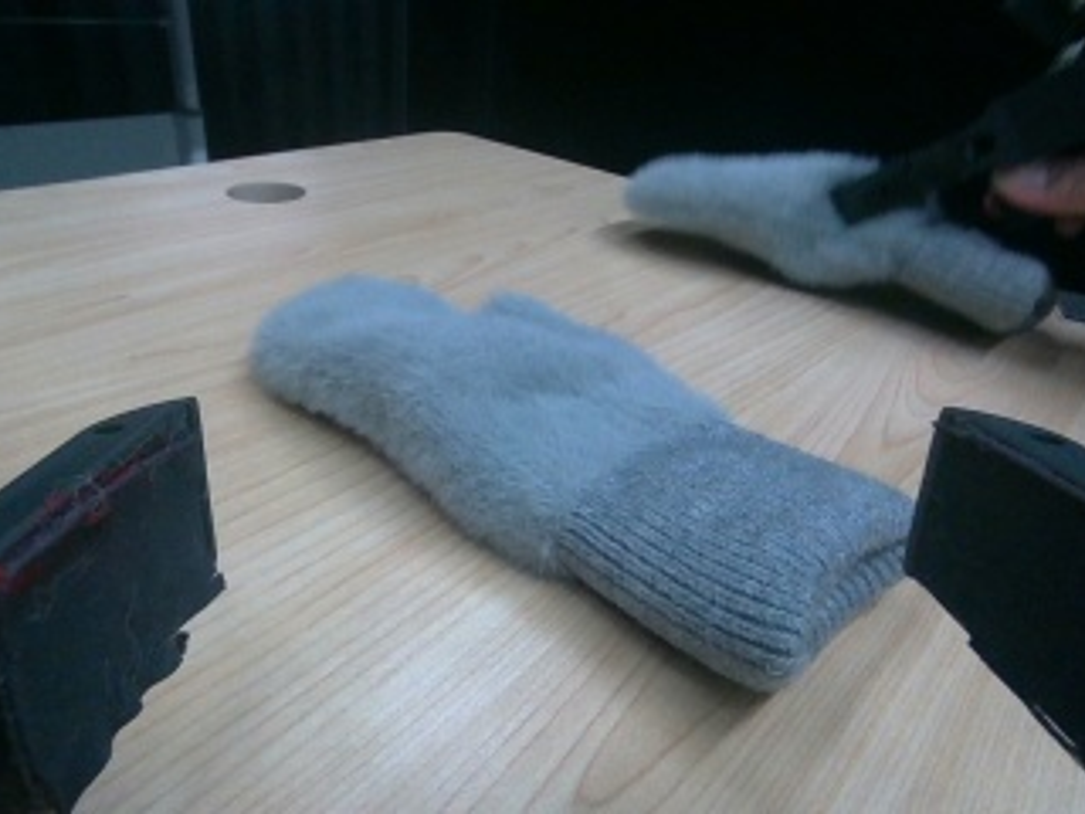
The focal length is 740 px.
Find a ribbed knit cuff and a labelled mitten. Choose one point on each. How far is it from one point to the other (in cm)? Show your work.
Ribbed knit cuff: pixel (734, 537), depth ≈ 16.5 cm
Labelled mitten: pixel (588, 466), depth ≈ 19.9 cm
Offset across the image ≈ 3.1 cm
Depth offset = 19.9 − 16.5 = 3.4 cm
Total distance = √(offset across the image² + depth offset²) = √(3.1² + 3.4²) = 4.6 cm
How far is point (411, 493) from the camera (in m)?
0.221
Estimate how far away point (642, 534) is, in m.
0.174
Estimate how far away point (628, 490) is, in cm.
18.6
